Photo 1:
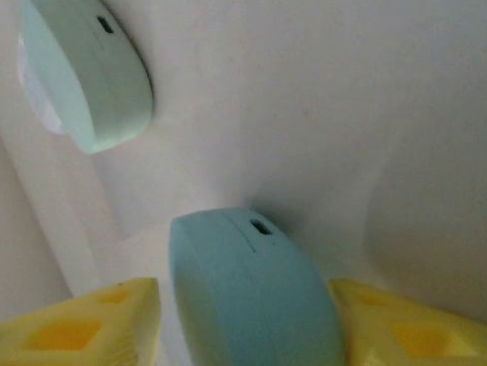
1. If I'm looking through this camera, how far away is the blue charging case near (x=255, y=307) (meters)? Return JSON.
{"answer_m": 0.069}
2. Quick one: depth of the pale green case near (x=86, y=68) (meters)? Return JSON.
{"answer_m": 0.117}
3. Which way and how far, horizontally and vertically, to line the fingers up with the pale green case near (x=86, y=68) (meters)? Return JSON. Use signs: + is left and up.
{"left_m": 0.047, "up_m": 0.044}
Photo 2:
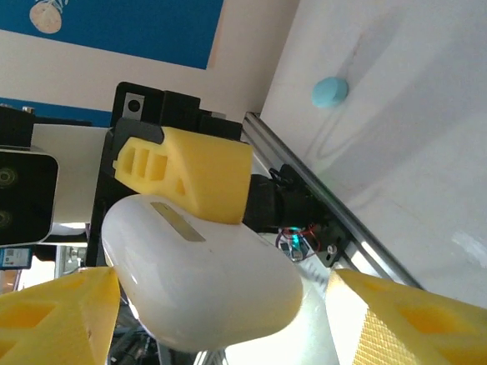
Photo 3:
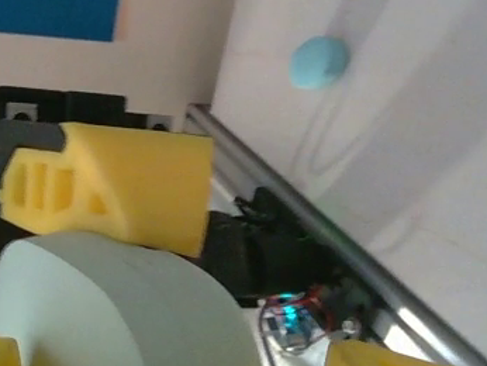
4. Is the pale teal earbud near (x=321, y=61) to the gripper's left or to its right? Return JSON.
{"answer": "right"}
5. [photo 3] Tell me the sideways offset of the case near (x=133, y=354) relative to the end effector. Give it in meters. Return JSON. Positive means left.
{"left_m": 0.006}
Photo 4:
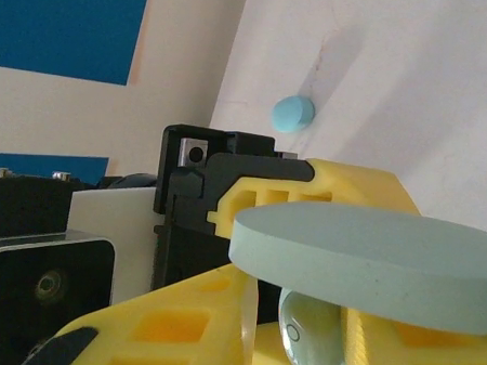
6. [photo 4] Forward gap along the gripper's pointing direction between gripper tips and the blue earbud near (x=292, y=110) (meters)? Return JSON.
{"answer_m": 0.411}
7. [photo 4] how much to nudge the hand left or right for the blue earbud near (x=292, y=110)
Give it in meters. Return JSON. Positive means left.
{"left_m": 0.006}
